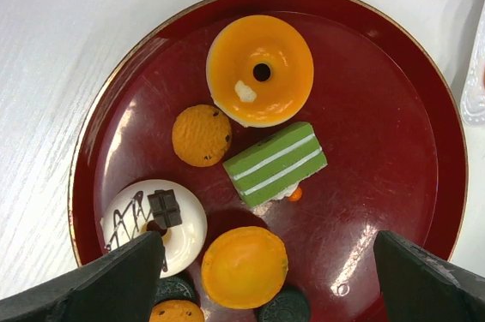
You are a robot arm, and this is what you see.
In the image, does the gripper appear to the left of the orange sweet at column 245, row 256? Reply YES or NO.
NO
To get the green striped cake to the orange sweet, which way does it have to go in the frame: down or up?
down
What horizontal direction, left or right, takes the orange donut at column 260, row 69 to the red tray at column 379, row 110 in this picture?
right
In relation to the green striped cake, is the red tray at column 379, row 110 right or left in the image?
right
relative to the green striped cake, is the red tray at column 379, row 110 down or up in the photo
up
